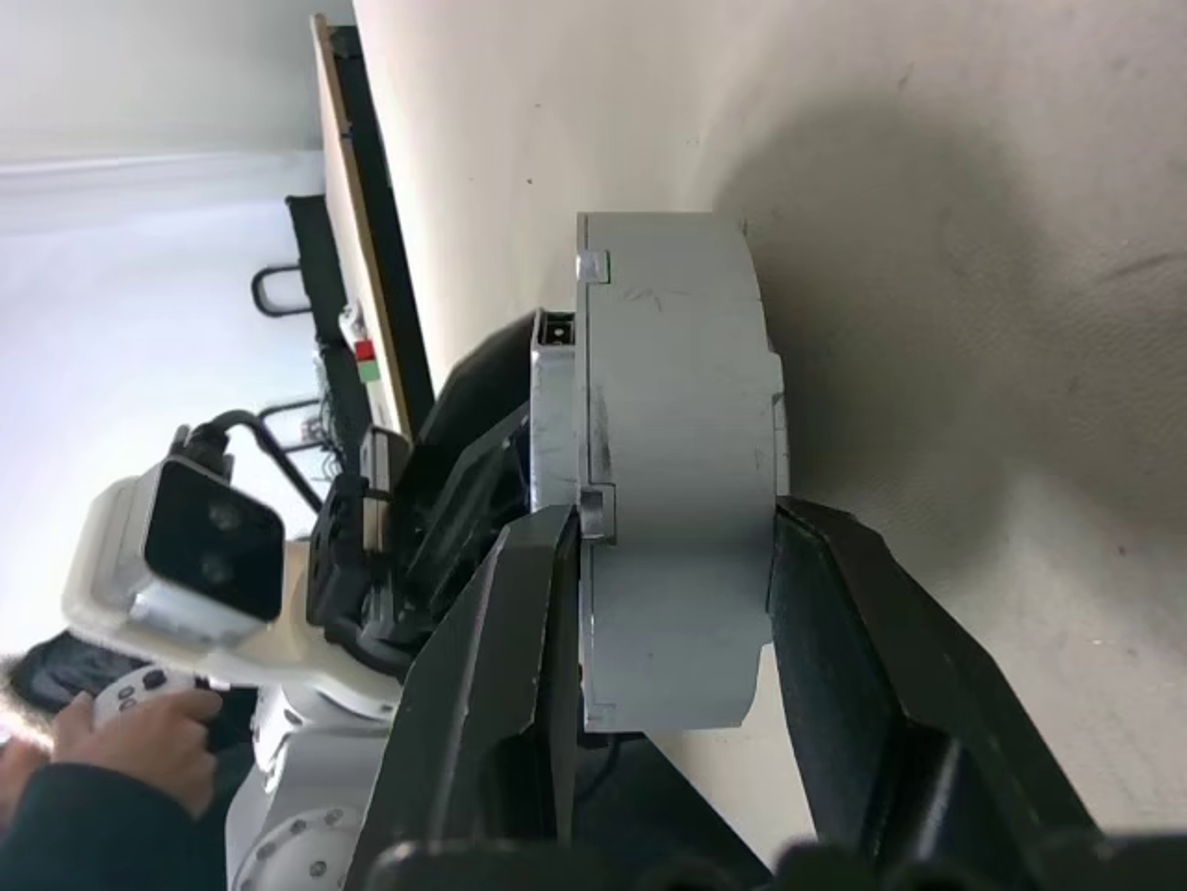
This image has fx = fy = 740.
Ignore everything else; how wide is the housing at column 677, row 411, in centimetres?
2.6 centimetres
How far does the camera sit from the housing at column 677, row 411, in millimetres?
93 millimetres
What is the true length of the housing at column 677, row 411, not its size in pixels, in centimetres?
7.9 centimetres
